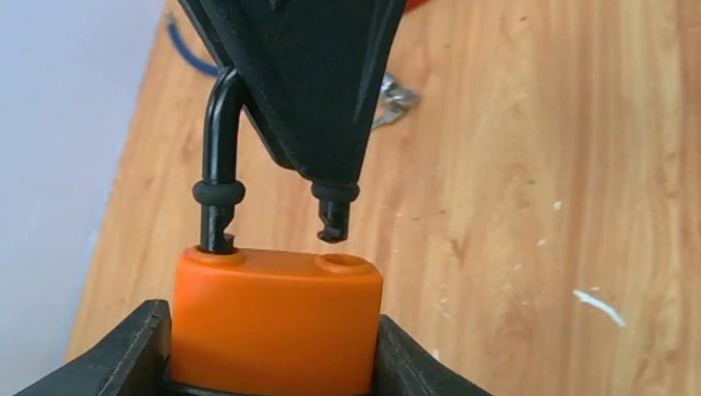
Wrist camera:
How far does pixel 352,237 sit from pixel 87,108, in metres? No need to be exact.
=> Close to 0.45 m.
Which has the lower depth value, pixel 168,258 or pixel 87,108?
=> It looks like pixel 168,258 is nearer.
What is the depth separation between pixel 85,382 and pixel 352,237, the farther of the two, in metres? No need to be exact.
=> About 0.40 m further away.
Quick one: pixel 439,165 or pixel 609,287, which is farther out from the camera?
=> The more distant is pixel 439,165.
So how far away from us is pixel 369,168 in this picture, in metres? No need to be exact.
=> It's about 0.51 m away.
